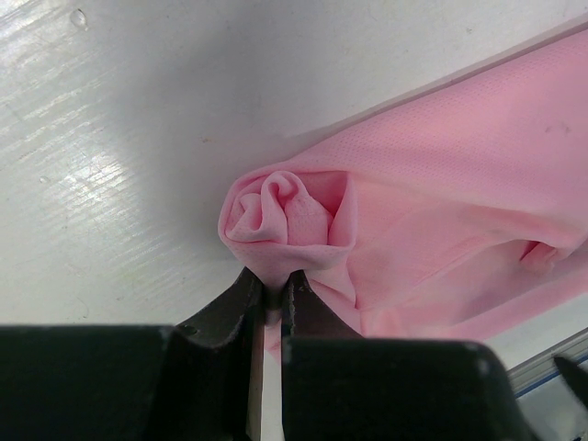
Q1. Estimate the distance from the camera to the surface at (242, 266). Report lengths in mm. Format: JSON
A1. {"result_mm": 158}

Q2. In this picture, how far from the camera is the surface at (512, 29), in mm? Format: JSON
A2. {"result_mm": 129}

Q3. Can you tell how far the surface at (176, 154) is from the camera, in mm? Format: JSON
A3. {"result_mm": 118}

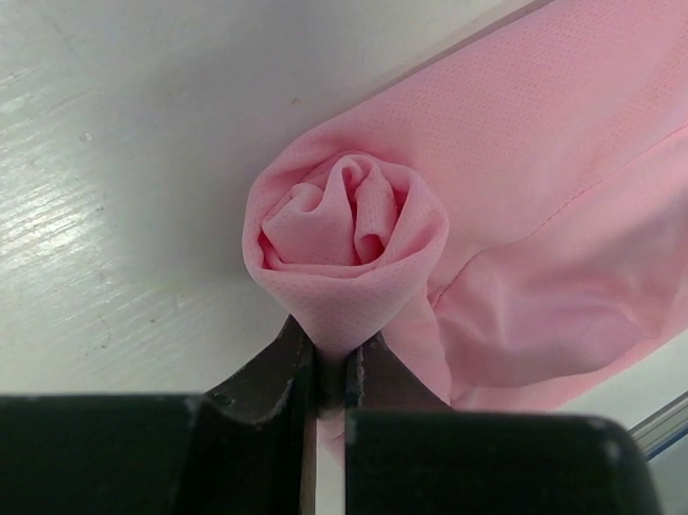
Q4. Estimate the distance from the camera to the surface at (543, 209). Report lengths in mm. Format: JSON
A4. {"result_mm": 172}

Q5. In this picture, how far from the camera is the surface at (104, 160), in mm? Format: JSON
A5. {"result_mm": 115}

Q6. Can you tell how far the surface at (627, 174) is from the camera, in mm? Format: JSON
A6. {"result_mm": 180}

